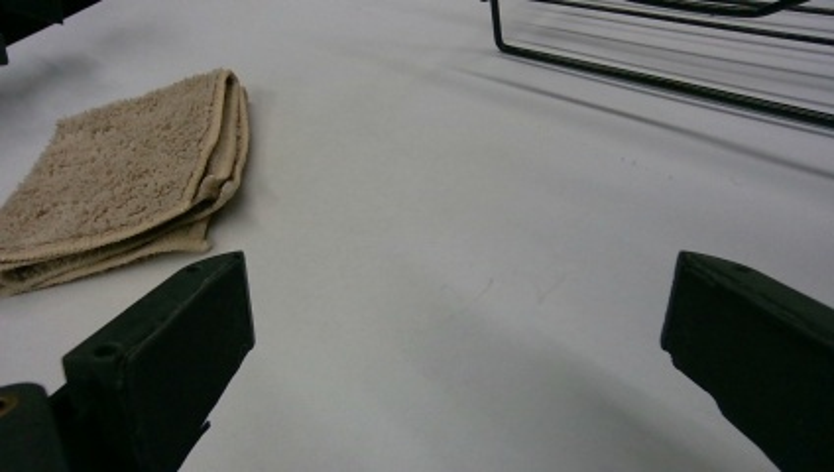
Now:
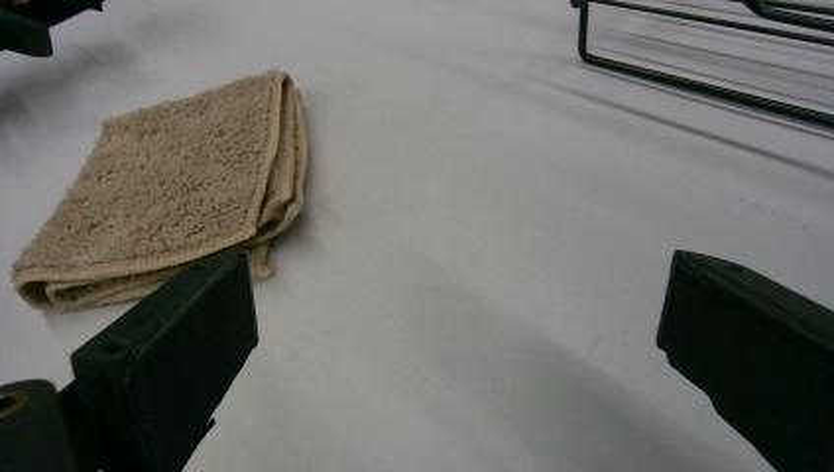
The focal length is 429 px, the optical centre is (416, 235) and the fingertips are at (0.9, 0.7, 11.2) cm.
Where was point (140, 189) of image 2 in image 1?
[89, 179]
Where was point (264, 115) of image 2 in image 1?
[207, 107]
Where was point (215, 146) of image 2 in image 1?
[162, 138]
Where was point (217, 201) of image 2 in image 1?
[159, 184]
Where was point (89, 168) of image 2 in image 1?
[41, 163]
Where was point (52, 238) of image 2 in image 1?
[1, 225]
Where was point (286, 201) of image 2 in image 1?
[222, 180]
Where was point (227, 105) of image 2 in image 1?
[175, 101]
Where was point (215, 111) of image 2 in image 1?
[164, 107]
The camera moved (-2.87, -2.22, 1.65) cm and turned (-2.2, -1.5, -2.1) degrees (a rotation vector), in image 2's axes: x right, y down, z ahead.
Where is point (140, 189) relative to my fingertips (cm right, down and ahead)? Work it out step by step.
In image 1: (89, 179)
Lens distortion: small
Without the rotation = (89, 179) rotated by (2.2, 1.5, 2.1) degrees = (107, 152)
Parallax in y = 152 - 189 = -37 px
Pixels from centre = 152 - 235 = -83 px
Depth = (focal length × move down - pixels from centre × move ahead) / parallax = (429 × (-2.22) - (-83) × 1.65) / (-37) = (-952.38 - (-136.95)) / (-37) = -815.43 / (-37) = 22.0 cm
Right of the camera ≈ -14.3 cm
Down from the camera ≈ -2.4 cm
From the fingertips = (right, down, depth) - fingertips = (-14.3, -2.4, 22.0) - (0.9, 0.7, 11.2) = (-15.2, -3.1, 10.8) cm
Between the fingers? no
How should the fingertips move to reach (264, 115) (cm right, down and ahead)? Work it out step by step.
In image 1: (207, 107)
Lens distortion: small
Without the rotation = (207, 107) rotated by (2.2, 1.5, 2.1) degrees = (223, 83)
Parallax in x = 223 - 264 = -41 px
Pixels from centre = 223 - 416 = -193 px
Depth = (focal length × move right - pixels from centre × move ahead) / parallax = (429 × (-2.87) - (-193) × 1.65) / (-41) = (-1231.23 - (-318.45)) / (-41) = -912.78 / (-41) = 22.3 cm
Right of the camera = (x - centre x) × depth / focal length = (264 - 416) × 22.3 / 429 = -7.9 cm
Down from the camera = (y - centre y) × depth / focal length = (115 - 235) × 22.3 / 429 = -6.2 cm
From the fingertips = (right, down, depth) - fingertips = (-7.9, -6.2, 22.3) - (0.9, 0.7, 11.2) = (-8.8, -6.9, 11.1) cm
Between the fingers? no
